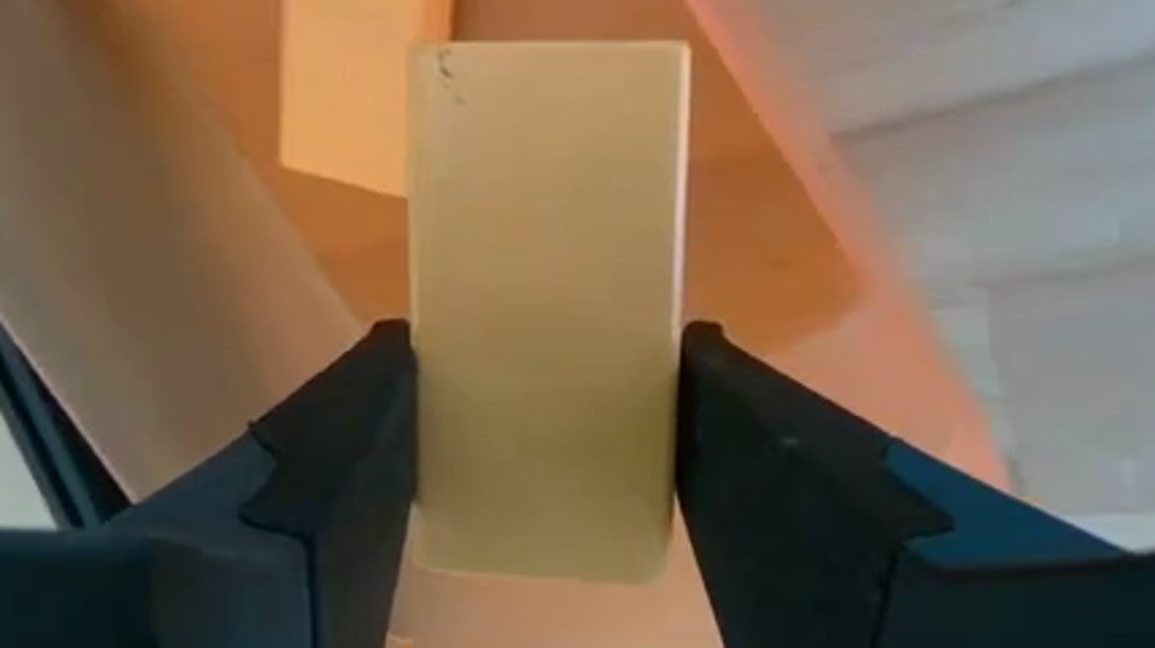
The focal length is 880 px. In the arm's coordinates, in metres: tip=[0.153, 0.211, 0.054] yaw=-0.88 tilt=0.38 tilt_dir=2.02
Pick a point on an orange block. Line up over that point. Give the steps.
Orange block: pixel (546, 303)
Spot straight below the gripper: (539, 373)
Gap right in the picture ≈ 0.004 m
Gap up in the picture ≈ 0.015 m
Picture right, in the arm's axes = (cos(yaw), sin(yaw)) = (cos(-0.88), sin(-0.88)) = (0.637, -0.771)
Picture up, in the arm's axes = (-sin(yaw), cos(yaw)) = (0.771, 0.637)
Move = gap right × picture right + gap up × picture up = 0.004 × (0.637, -0.771) + 0.015 × (0.771, 0.637) = (0.014, 0.006) m
New position = tip + move = (0.153, 0.211) + (0.014, 0.006) = (0.167, 0.217) m
Length of the move = √(0.014² + 0.006²) = 0.015 m
Lined up before the move (within 0.02 m)? 0.015 < 0.02, so yes
